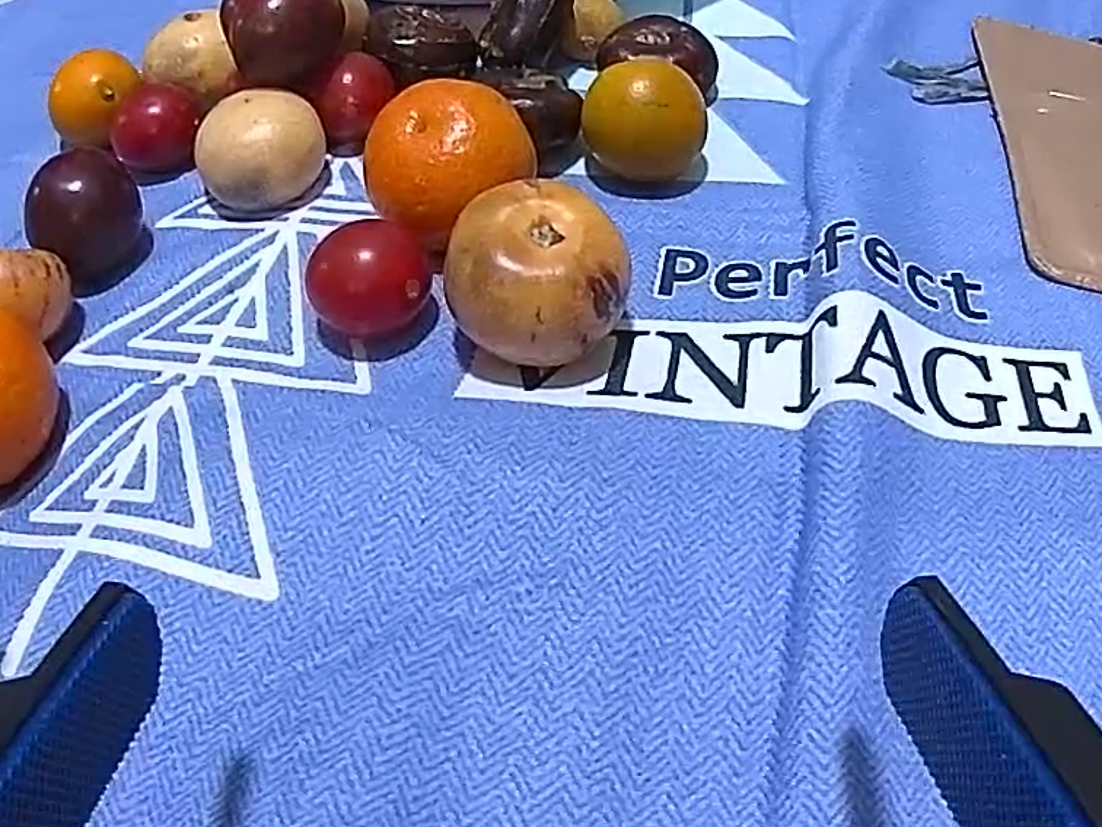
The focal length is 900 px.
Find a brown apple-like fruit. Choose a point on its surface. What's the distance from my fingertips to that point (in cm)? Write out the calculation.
Where the fingertips would meet: pixel (531, 584), depth ≈ 12.9 cm
Brown apple-like fruit: pixel (537, 272), depth ≈ 20.0 cm
Forward = object depth − fingertip depth = 20.0 − 12.9 = 7.1 cm
Right of the fingertips ≈ 0.2 cm
Down from the fingertips ≈ -5.1 cm
Distance = √(forward² + right² + down²) = √(7.1² + 0.2² + (-5.1)²) = 8.7 cm
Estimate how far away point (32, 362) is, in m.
0.196
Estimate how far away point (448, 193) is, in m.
0.229
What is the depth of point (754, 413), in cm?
20.1
